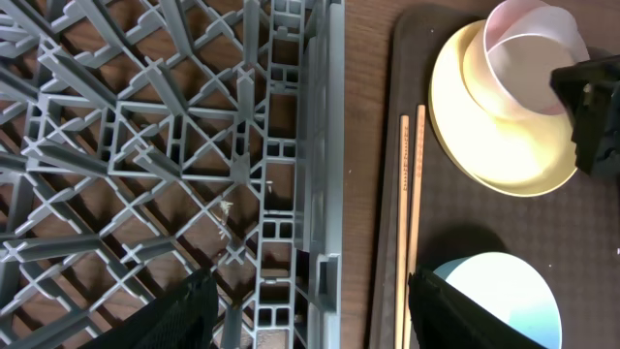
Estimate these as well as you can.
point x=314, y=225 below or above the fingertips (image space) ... above
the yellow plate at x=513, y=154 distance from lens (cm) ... 32
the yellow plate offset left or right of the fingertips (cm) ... right by 21
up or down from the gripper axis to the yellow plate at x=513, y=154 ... down
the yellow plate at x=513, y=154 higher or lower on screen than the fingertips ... higher
